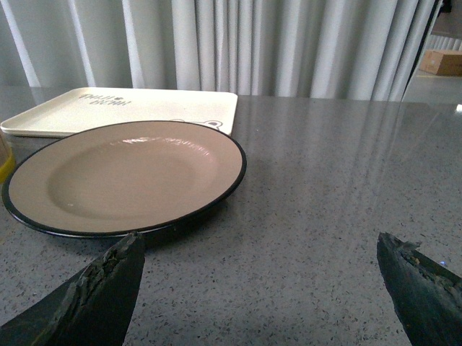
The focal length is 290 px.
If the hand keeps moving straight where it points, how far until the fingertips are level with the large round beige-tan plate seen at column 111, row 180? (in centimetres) 19.2 centimetres.
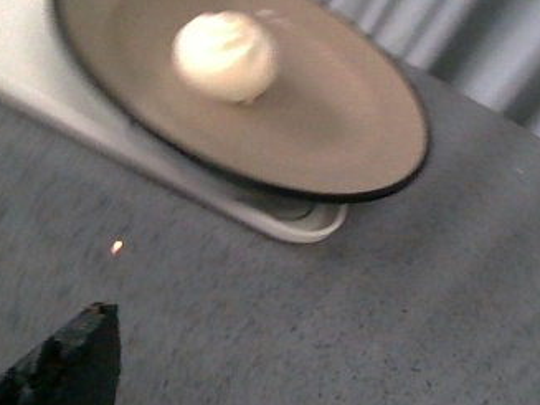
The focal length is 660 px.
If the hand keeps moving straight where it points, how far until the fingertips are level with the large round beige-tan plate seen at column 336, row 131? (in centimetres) 29.5 centimetres.
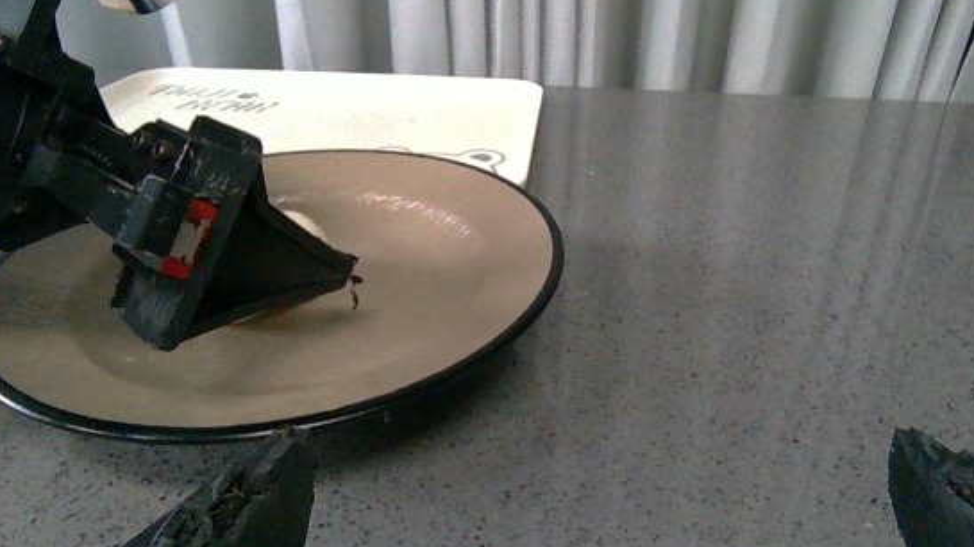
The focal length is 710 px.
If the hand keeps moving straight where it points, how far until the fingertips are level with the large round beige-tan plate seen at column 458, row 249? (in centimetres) 21.7 centimetres.
